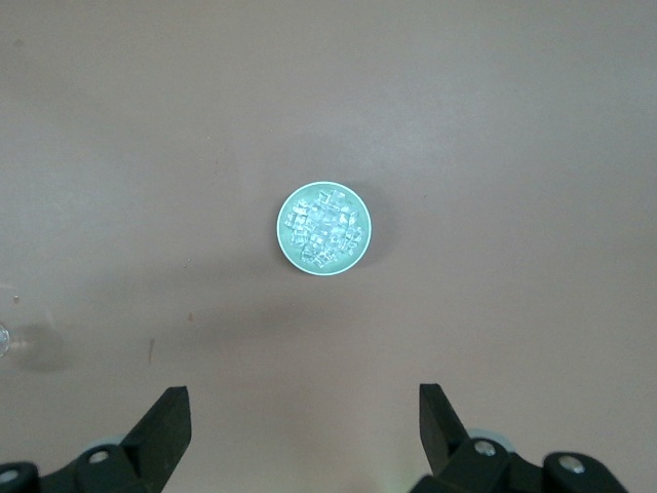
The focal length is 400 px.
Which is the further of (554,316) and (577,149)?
(554,316)

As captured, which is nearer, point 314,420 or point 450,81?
point 450,81

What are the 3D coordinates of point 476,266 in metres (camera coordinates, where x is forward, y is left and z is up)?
(0.624, -0.230, -0.029)

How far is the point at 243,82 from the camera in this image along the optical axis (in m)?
0.585

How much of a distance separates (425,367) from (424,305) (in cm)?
10.5

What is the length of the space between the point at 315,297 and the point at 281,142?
0.245 meters

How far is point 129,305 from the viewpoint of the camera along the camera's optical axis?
638mm

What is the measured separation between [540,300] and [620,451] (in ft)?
1.016

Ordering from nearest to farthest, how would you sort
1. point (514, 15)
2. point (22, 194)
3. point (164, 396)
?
point (164, 396) < point (514, 15) < point (22, 194)

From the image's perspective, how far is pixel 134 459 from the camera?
112mm

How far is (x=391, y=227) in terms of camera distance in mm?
616

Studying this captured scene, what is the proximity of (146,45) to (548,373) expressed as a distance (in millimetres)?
811

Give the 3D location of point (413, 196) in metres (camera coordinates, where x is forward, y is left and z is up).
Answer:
(0.609, -0.126, 0.079)

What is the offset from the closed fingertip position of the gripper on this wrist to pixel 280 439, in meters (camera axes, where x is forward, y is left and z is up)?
(0.508, 0.074, -0.264)

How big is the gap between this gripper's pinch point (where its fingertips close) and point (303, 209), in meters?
0.438

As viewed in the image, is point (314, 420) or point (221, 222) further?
point (314, 420)

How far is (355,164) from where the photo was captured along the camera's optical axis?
60.3cm

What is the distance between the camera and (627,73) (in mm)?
579

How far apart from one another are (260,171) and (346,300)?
0.794 ft

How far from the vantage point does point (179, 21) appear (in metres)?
0.573

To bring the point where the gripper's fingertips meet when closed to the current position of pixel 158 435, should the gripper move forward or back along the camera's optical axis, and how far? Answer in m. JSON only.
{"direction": "back", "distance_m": 0.042}

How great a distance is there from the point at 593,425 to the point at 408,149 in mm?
560

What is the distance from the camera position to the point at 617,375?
0.651 metres

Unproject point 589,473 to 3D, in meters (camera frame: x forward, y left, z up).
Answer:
(0.091, -0.060, -0.052)

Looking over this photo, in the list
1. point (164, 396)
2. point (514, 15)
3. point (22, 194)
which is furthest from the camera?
point (22, 194)

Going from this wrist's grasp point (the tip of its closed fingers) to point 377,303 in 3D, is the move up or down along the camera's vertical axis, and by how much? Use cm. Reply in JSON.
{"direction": "down", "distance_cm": 2.8}

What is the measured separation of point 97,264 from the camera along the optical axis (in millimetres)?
628
